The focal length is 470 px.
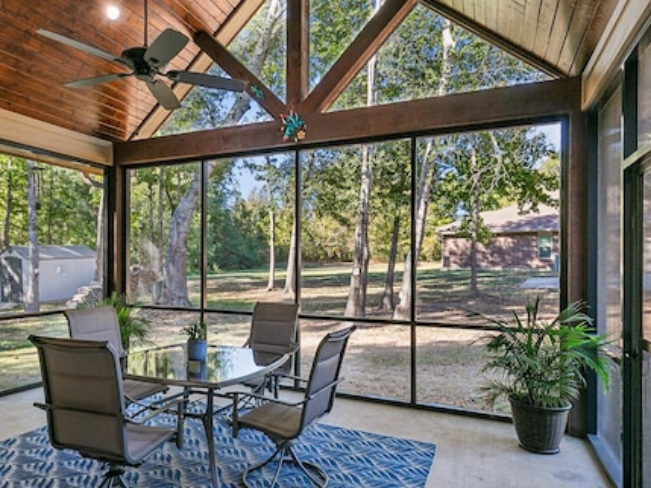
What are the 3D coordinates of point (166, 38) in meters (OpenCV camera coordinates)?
(-1.01, -1.30, 2.86)

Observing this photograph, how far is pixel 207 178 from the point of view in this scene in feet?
19.3

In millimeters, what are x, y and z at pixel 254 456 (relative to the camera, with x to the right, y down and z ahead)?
(-557, 1635, 3542)

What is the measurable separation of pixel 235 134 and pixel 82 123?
2.04 metres

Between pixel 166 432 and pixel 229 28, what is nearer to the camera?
pixel 166 432

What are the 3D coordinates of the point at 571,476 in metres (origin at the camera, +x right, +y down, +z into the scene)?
(1.68, 1.61, 3.43)

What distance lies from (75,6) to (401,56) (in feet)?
11.2

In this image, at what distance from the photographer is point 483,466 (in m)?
3.55

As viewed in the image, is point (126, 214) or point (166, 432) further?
point (126, 214)

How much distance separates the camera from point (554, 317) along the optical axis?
14.5 ft

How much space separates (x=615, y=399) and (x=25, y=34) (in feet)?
19.6

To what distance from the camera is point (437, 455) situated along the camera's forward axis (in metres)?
3.71

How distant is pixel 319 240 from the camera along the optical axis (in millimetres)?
6813

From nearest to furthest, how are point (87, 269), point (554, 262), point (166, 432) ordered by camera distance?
1. point (166, 432)
2. point (554, 262)
3. point (87, 269)

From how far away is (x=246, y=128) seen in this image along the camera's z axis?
5.43m

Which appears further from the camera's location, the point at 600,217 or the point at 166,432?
the point at 600,217

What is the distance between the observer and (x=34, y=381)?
521cm

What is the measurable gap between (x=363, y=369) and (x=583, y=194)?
3522 mm

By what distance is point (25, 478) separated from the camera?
302cm

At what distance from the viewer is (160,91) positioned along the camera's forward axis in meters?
3.56

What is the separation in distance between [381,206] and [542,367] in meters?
3.59

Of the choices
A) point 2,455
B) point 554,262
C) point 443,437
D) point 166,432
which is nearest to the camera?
point 166,432

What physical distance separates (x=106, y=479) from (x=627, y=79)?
4044 millimetres
